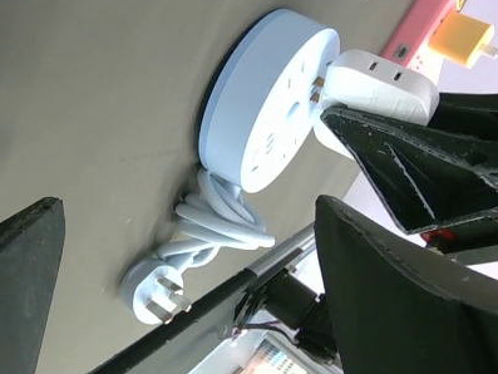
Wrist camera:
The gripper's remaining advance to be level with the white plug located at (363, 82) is 99 mm.
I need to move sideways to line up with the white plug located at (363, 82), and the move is 86 mm to the right.
